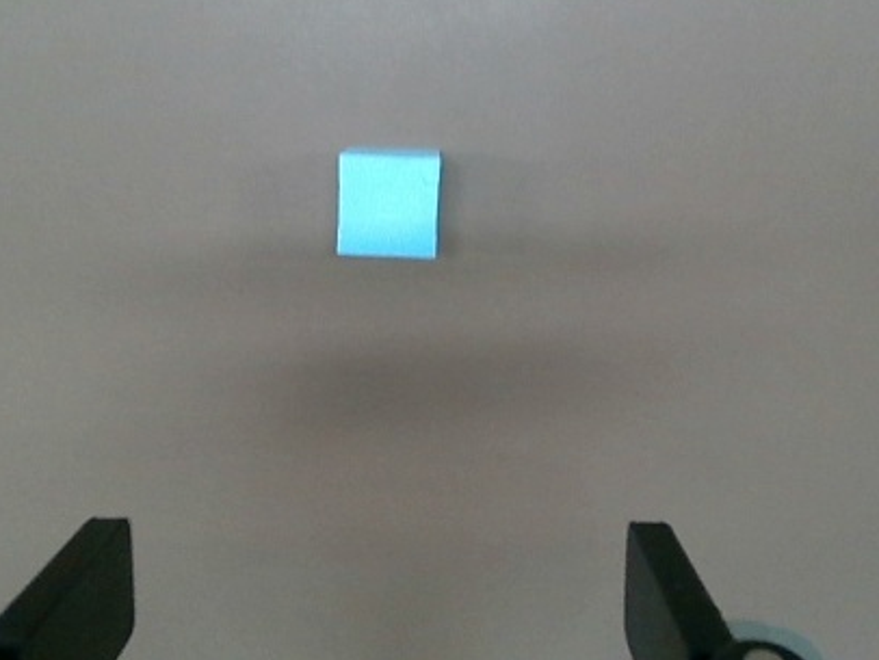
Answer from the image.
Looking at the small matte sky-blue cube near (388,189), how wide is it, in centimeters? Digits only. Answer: 6.3
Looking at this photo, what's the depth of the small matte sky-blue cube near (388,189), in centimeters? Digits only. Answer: 53.3
